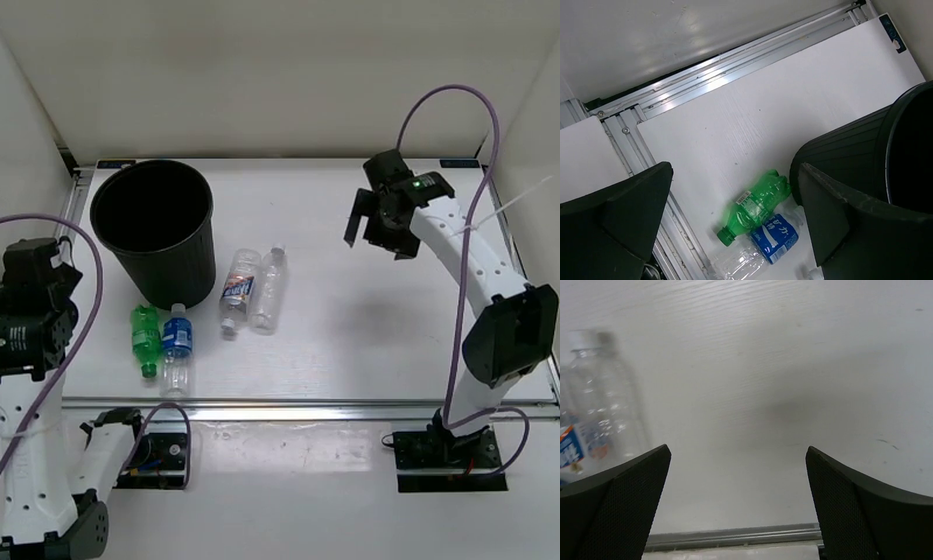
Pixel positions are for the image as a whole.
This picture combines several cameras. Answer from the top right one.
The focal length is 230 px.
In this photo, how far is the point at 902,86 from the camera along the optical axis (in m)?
0.590

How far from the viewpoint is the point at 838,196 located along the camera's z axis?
89 mm

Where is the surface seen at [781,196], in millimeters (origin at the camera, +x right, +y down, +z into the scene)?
(72, 98, 415)

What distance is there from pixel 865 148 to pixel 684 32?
0.327 m

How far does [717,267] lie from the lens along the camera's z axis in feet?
1.374

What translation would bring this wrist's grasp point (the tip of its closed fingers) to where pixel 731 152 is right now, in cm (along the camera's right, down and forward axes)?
(-1.7, 0.2, 31.1)

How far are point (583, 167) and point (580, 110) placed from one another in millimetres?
103

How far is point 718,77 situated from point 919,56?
53.8 cm

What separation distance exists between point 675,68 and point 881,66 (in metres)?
0.514

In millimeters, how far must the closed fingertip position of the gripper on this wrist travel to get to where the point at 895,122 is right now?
182

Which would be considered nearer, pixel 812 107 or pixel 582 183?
pixel 582 183

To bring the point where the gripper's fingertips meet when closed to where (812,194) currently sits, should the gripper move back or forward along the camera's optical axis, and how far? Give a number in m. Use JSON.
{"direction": "back", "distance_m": 0.028}

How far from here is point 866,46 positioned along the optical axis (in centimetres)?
58.3

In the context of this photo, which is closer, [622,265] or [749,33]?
[622,265]

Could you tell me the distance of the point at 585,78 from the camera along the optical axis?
14.25 inches

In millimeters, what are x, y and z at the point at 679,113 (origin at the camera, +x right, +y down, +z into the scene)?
(-122, -57, 449)

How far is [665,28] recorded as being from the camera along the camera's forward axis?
345mm

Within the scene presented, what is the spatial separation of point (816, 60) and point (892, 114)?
1.152ft

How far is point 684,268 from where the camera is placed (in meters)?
0.414

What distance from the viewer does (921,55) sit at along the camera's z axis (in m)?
0.595

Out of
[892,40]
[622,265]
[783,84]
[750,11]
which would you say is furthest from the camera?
[892,40]

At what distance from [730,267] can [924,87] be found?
1.335 feet

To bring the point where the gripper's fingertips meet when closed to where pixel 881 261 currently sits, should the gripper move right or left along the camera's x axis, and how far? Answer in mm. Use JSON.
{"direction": "right", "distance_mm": 44}

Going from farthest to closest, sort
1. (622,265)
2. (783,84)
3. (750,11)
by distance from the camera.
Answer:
(783,84)
(750,11)
(622,265)

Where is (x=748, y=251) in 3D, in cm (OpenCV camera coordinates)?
(1.1, 20.9, 43.6)

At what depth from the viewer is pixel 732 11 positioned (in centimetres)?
39.2

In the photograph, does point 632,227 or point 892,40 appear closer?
point 632,227
